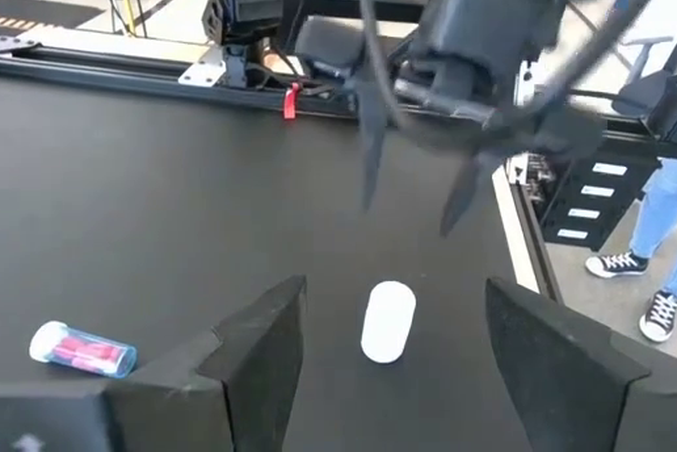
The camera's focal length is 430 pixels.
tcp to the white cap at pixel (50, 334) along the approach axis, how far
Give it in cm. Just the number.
14.7

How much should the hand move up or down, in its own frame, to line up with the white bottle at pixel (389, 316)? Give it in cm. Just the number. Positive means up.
-10.4

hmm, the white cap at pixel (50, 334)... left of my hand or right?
left

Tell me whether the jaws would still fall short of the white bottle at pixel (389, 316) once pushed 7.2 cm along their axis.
Yes

